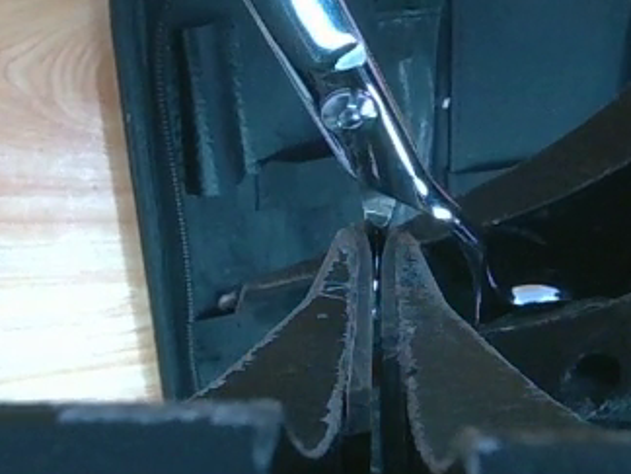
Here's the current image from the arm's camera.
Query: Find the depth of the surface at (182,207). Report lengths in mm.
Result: around 270 millimetres
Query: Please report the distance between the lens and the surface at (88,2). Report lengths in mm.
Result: around 244 millimetres
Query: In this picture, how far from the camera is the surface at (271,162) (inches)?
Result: around 11.1 inches
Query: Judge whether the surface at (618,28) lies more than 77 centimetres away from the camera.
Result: no
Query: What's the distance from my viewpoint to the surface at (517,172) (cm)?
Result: around 16.2 centimetres
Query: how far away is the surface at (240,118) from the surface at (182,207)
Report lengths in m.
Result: around 0.034 metres
